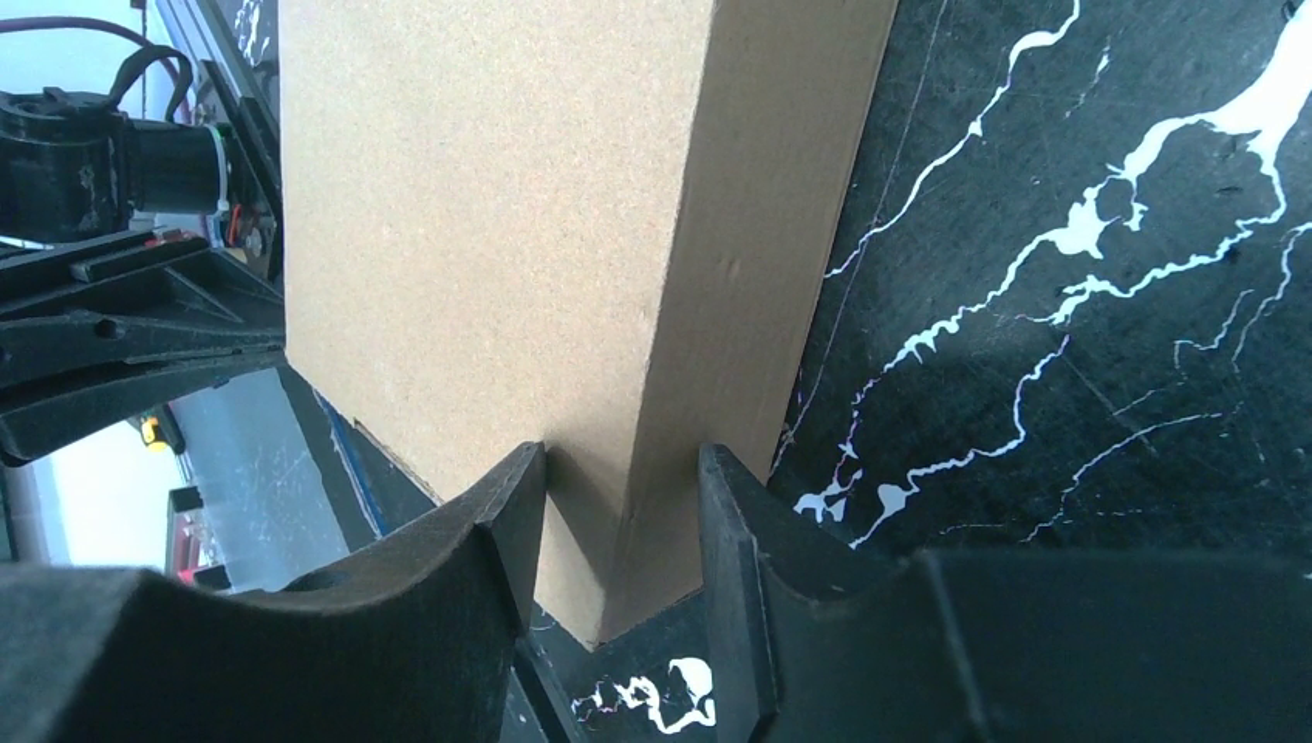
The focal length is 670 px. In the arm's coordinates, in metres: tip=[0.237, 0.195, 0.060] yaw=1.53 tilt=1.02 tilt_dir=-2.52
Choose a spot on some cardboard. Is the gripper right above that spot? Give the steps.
Cardboard: at (567, 161)
Where the gripper would land: (621, 457)
Gap right in the picture ≈ -0.001 m
Gap up in the picture ≈ 0.062 m
Picture right, in the arm's axes = (cos(yaw), sin(yaw)) = (cos(1.53), sin(1.53)) = (0.041, 0.999)
Picture up, in the arm's axes = (-sin(yaw), cos(yaw)) = (-0.999, 0.041)
Move = gap right × picture right + gap up × picture up = -0.001 × (0.041, 0.999) + 0.062 × (-0.999, 0.041) = (-0.062, 0.002) m
Target = tip + move = (0.237, 0.195) + (-0.062, 0.002) = (0.175, 0.197) m
Distance to move = √((-0.062)² + 0.002²) = 0.062 m
Lined up (within 0.02 m)? 0.062 ≥ 0.02, so no
